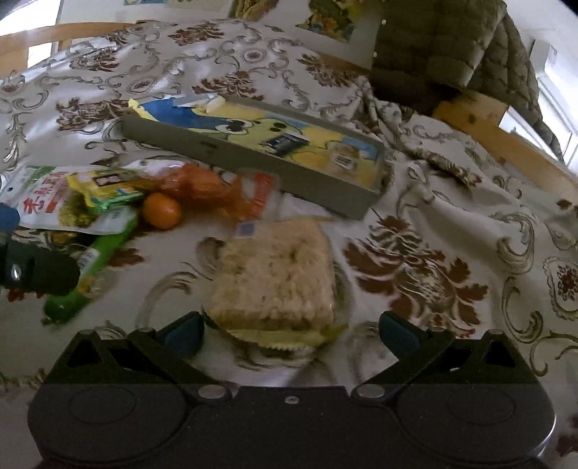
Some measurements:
Which is further into the scene, the surface at [429, 318] or the rice cracker pack located at [276, 280]? Format: JSON
Answer: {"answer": "surface at [429, 318]"}
Checking: how far is the surface at [238, 437] from my camera right now, in cm? No need to be exact. Format: JSON
Answer: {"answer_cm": 4}
Where along the depth axis is the surface at [169, 258], counting from the camera, in cm? No need to be exact. Format: JSON
Answer: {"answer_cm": 18}
How far from the surface at [126, 72] is the rice cracker pack located at [276, 280], in cm? No need to be exact. Format: JSON
Answer: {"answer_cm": 64}
whether the surface at [518, 300] is farther from the viewer than the surface at [464, 163]
Format: JSON
Answer: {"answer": false}
How far is the surface at [464, 163] to the surface at [518, 300], in cm? No need to be exact. Format: JSON
Answer: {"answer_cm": 29}
depth of the surface at [159, 461]
I need it in cm. No need to be exact. Format: JSON
Answer: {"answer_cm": 3}
Could you estimate how far the surface at [126, 72] is from the camera, in cm? No need to be exact. Format: JSON
Answer: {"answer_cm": 44}
